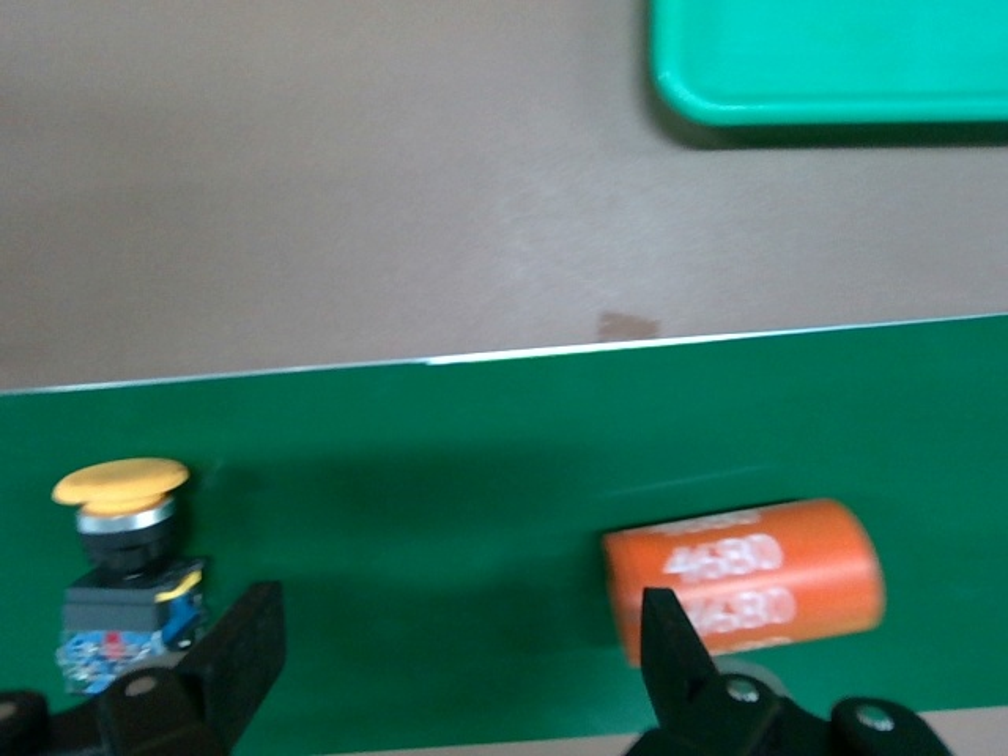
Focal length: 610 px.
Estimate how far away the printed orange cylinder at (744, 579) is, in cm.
20.9
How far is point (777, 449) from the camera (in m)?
0.226
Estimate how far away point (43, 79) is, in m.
0.291
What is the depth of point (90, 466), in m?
0.229
